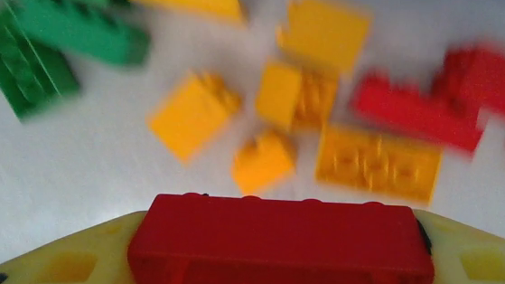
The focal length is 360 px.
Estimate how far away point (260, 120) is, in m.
0.215
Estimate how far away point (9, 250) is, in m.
0.238
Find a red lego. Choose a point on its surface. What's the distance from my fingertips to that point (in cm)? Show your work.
Where the fingertips would meet: pixel (276, 233), depth: about 9.3 cm
Red lego: pixel (207, 256), depth: about 6.6 cm
Forward = object depth - fingertip depth = 6.6 - 9.3 = -2.7 cm
Right of the fingertips: about -1.3 cm
Down from the fingertips: about -0.6 cm
Distance = sqrt(forward^2 + right^2 + down^2) = sqrt((-2.7)^2 + (-1.3)^2 + (-0.6)^2) = 3.1 cm
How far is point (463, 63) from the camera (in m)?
0.176
